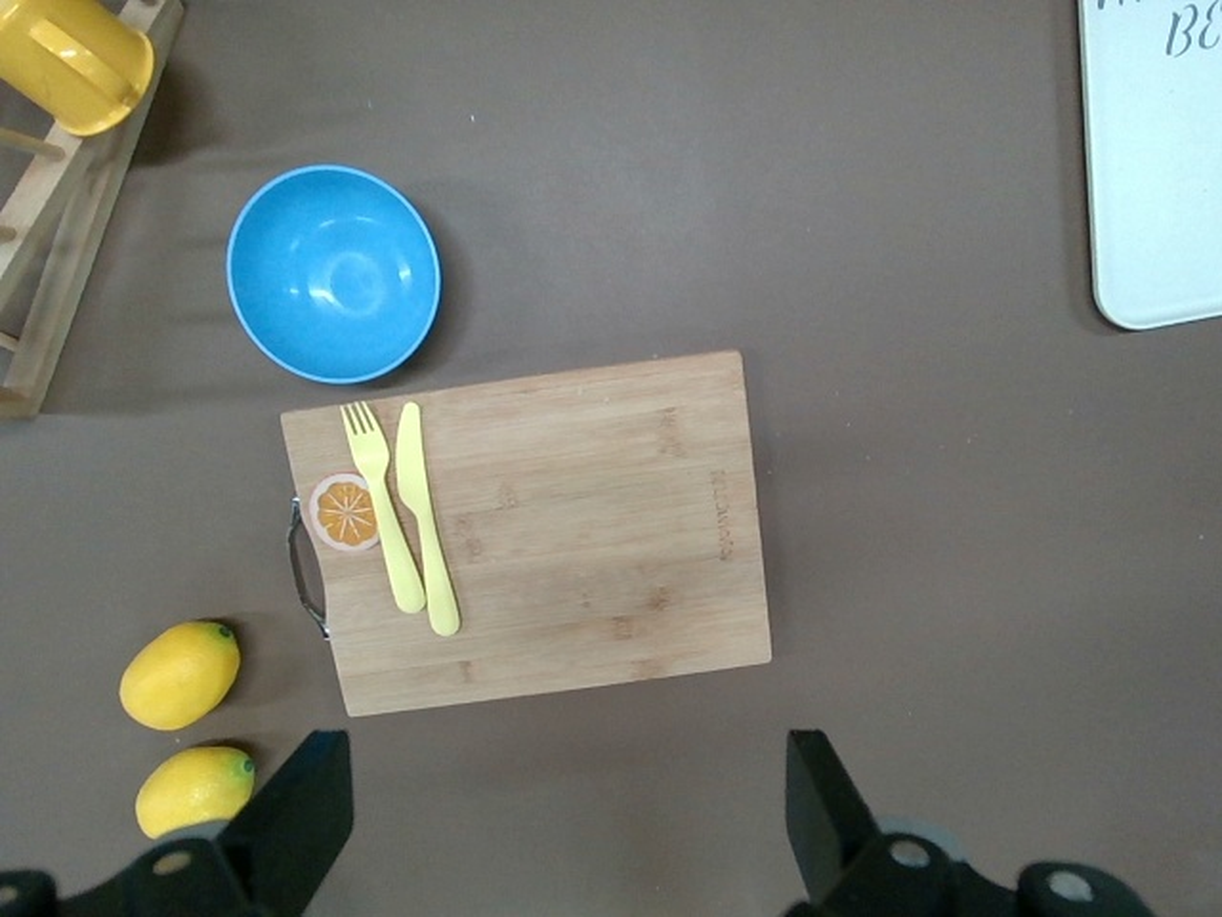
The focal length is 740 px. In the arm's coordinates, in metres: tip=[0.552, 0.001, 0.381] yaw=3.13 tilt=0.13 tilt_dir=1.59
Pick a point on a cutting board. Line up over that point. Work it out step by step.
Cutting board: at (596, 488)
Going straight down, the gripper lands at: (600, 442)
Error right in the image ≈ -0.004 m
Error up in the image ≈ -0.034 m
Image right, in the arm's axes = (cos(yaw), sin(yaw)) = (cos(3.13), sin(3.13)) = (-1.000, 0.012)
Image up, in the arm's axes = (-sin(yaw), cos(yaw)) = (-0.012, -1.000)
Move = error right · image right + error up · image up = -0.004 · (-1.000, 0.012) + (-0.034) · (-0.012, -1.000) = (0.004, 0.034) m
Target = tip + move = (0.552, 0.001) + (0.004, 0.034) = (0.556, 0.035) m
Length of the move = √(0.004² + 0.034²) = 0.034 m
Lined up before the move (within 0.02 m)? 0.034 ≥ 0.02, so no
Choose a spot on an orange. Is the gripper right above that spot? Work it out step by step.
Orange: at (340, 505)
Going straight down, the gripper lands at: (600, 442)
Error right in the image ≈ -0.188 m
Error up in the image ≈ -0.041 m
Image right, in the arm's axes = (cos(yaw), sin(yaw)) = (cos(3.13), sin(3.13)) = (-1.000, 0.012)
Image up, in the arm's axes = (-sin(yaw), cos(yaw)) = (-0.012, -1.000)
Move = error right · image right + error up · image up = -0.188 · (-1.000, 0.012) + (-0.041) · (-0.012, -1.000) = (0.188, 0.039) m
Target = tip + move = (0.552, 0.001) + (0.188, 0.039) = (0.740, 0.040) m
Length of the move = √(0.188² + 0.039²) = 0.192 m
Lined up (within 0.02 m)? 0.192 ≥ 0.02, so no
